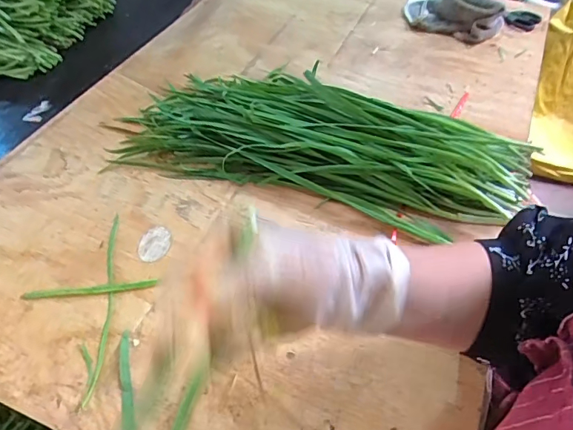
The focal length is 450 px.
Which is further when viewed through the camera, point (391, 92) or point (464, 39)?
point (464, 39)

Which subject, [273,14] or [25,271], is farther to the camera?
[273,14]

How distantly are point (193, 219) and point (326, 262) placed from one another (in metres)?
0.296

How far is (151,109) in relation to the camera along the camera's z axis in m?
0.639

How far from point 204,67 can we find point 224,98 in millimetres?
144

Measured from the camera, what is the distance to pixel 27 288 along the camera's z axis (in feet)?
1.549

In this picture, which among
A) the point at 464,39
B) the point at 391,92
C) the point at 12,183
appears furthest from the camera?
the point at 464,39

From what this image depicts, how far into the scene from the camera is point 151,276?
1.550 feet

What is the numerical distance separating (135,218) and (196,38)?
388mm

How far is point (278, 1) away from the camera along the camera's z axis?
0.863 meters

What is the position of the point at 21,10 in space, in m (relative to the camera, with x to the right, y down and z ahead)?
(-0.403, -0.313, 0.725)

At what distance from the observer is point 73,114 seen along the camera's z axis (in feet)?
2.143

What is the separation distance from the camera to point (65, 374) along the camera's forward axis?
411mm

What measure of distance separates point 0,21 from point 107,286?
20.73 inches

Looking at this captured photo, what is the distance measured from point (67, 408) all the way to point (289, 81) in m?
0.443

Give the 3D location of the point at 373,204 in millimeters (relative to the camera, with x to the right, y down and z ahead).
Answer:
(100, -12, 510)

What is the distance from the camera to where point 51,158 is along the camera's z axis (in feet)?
1.957

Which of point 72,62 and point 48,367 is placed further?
point 72,62

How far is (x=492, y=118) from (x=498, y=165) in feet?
0.516

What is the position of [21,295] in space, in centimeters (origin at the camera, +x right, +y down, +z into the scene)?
(-25.8, 7.9, 46.6)

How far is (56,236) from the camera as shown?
0.513 meters

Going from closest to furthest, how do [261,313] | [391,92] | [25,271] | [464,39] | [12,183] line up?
[261,313] → [25,271] → [12,183] → [391,92] → [464,39]

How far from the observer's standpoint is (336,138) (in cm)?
51.0
